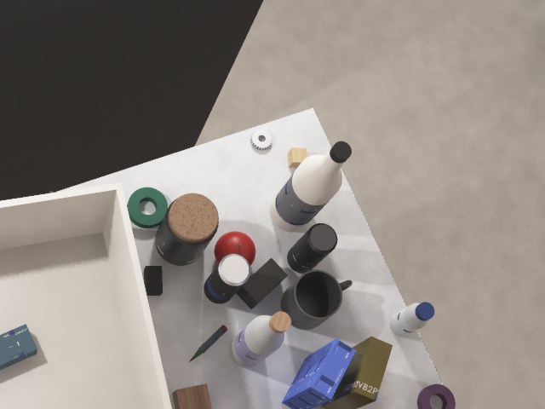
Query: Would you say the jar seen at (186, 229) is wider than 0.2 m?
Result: No.
